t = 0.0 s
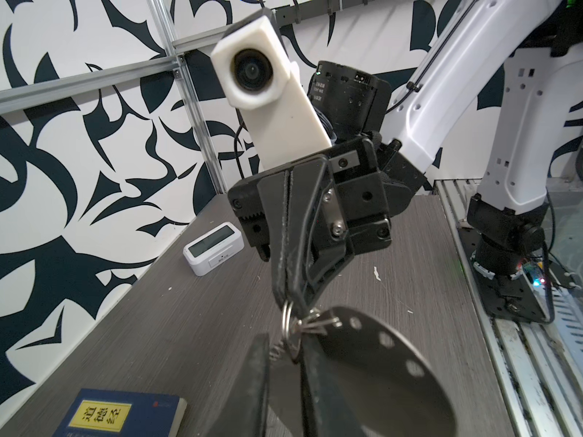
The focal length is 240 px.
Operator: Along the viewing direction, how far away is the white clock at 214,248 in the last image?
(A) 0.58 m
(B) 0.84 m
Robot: A
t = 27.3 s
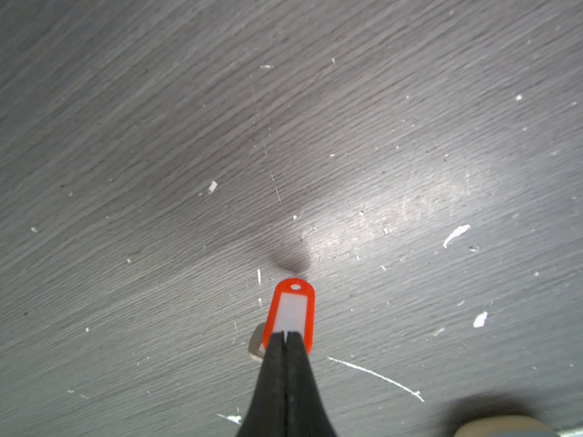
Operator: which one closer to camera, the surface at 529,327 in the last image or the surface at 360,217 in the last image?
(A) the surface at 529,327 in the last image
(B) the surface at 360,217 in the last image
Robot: B
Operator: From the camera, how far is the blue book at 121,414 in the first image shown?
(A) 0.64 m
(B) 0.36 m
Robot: B
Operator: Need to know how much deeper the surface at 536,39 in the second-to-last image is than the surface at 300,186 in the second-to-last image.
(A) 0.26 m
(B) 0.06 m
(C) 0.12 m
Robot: C
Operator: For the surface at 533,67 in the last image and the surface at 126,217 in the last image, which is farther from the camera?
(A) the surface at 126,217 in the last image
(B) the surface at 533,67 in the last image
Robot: A
